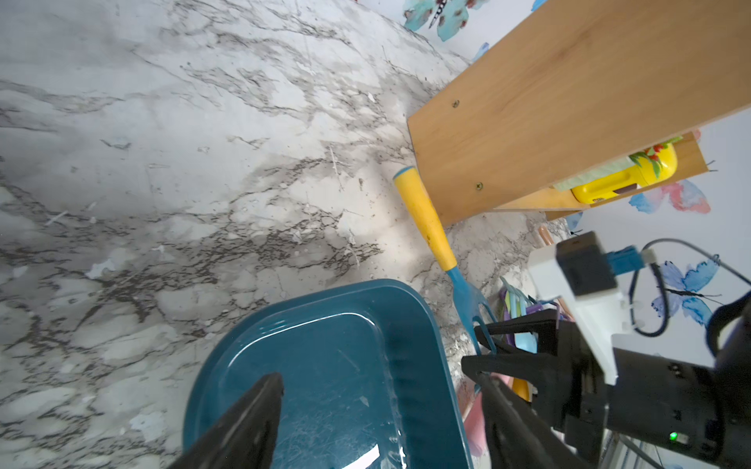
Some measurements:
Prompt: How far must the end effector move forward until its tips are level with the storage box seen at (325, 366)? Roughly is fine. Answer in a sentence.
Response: Along where the gripper points, the separation between its tips and the storage box seen at (325, 366) is 8 cm.

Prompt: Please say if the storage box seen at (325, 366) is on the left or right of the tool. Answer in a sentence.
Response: Relative to the end effector, the storage box seen at (325, 366) falls on the left.

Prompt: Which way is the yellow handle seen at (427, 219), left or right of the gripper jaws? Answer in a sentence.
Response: In the photo, the yellow handle seen at (427, 219) is found to the right of the gripper.

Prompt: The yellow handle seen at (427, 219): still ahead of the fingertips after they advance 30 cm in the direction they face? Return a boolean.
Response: false

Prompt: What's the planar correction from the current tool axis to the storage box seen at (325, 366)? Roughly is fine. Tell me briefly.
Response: Shift 4 cm left and 9 cm down.

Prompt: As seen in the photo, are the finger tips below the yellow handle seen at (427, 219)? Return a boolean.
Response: True.

